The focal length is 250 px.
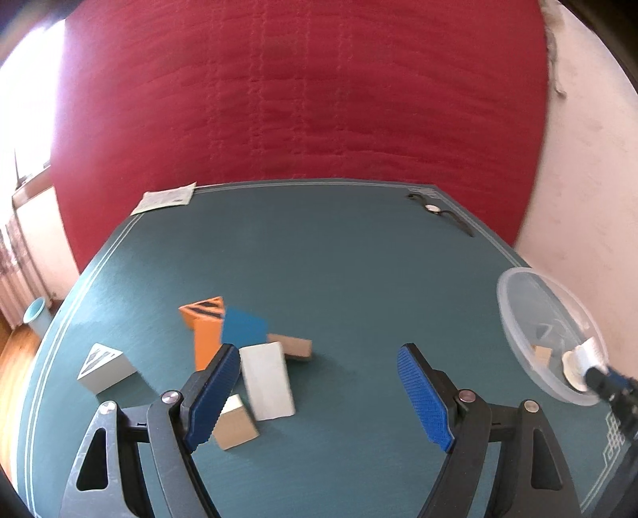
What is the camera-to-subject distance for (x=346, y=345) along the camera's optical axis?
0.704 feet

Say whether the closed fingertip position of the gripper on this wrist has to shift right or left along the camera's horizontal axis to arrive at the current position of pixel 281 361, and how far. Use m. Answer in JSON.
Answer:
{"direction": "left", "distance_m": 0.027}

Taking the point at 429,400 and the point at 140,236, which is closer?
the point at 429,400

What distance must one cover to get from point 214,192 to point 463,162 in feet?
2.195

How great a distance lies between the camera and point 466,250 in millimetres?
354

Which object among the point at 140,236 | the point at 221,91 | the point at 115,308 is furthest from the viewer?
the point at 221,91

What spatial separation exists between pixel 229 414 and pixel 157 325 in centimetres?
13.5

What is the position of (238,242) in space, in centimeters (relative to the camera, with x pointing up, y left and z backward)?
(5.3, 11.6, -33.2)

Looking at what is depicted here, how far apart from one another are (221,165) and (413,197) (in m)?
0.454

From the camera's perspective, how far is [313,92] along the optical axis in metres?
0.439

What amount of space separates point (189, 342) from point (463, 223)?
18.89 inches

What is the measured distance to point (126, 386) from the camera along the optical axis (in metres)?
0.154

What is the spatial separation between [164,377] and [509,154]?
3.190 ft

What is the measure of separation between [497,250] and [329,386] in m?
0.394

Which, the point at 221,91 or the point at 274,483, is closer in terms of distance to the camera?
the point at 274,483

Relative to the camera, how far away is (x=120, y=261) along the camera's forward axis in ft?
0.936

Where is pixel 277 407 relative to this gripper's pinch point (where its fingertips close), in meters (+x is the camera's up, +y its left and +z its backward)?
(-0.057, 0.031, -0.029)

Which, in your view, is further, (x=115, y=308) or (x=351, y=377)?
(x=115, y=308)

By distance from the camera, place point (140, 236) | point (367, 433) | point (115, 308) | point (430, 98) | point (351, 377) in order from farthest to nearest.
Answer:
point (430, 98)
point (140, 236)
point (115, 308)
point (351, 377)
point (367, 433)

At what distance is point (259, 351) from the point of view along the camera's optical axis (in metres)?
0.161

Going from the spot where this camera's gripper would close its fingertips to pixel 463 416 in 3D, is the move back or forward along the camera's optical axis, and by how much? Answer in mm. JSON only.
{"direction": "back", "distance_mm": 70}

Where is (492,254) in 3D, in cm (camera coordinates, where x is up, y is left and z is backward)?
(4.6, -30.3, -35.7)

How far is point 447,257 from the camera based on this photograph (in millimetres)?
336

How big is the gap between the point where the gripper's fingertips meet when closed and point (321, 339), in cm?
9.0

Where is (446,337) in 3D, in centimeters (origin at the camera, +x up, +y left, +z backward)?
(-5.9, -12.8, -22.4)

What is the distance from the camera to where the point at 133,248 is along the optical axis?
31.4cm

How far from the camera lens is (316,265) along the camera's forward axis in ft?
0.985
